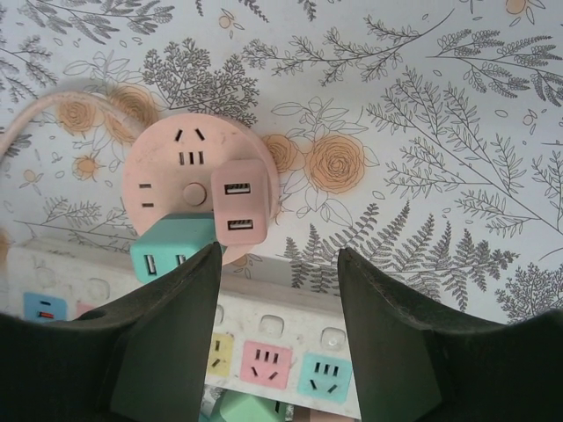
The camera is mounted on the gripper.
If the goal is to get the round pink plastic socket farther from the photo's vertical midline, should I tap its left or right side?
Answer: Right.
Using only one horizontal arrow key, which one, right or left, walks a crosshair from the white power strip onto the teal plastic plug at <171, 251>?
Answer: Left.
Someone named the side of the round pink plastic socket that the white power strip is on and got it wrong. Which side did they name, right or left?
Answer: Left.
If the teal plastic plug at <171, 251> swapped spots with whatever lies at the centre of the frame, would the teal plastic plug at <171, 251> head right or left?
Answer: Right.
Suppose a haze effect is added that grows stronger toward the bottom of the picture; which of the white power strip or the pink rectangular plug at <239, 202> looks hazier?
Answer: The white power strip.
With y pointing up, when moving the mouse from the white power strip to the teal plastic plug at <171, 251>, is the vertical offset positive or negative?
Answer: Positive.
